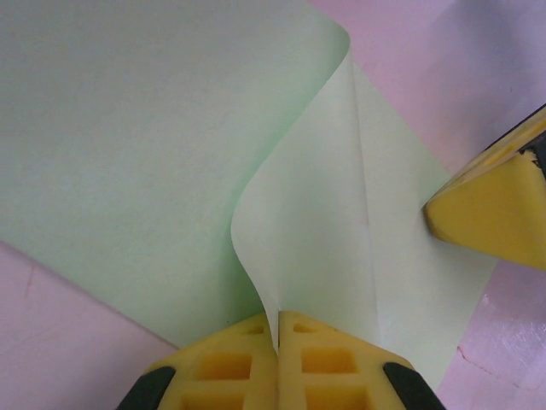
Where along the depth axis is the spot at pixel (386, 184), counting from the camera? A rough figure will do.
11 cm.
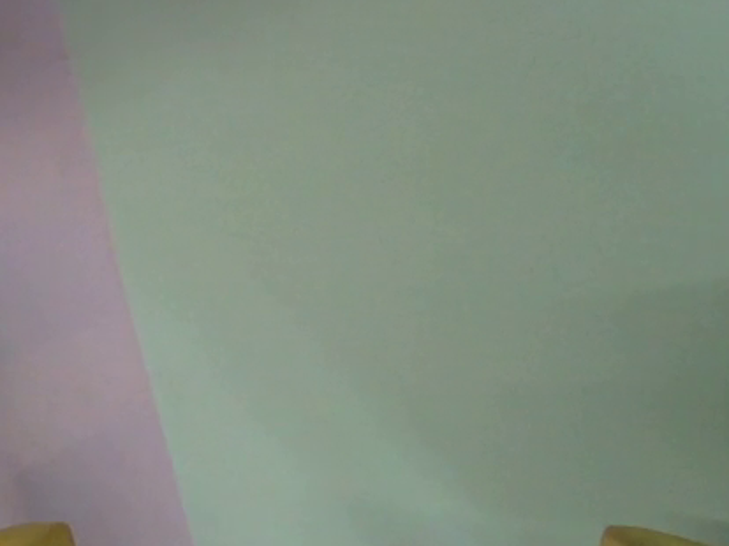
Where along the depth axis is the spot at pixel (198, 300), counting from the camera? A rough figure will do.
18 cm.
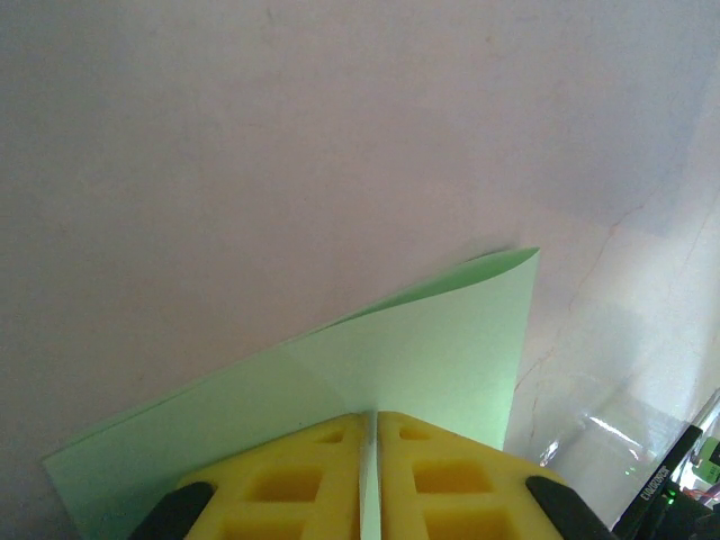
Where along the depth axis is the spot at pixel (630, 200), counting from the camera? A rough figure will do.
15 cm.
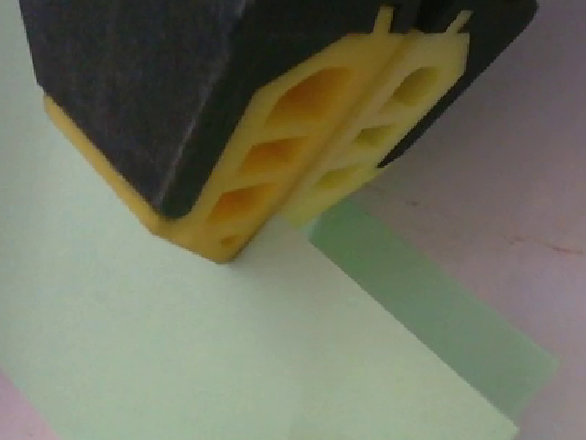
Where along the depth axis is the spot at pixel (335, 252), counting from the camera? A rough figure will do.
14 cm.
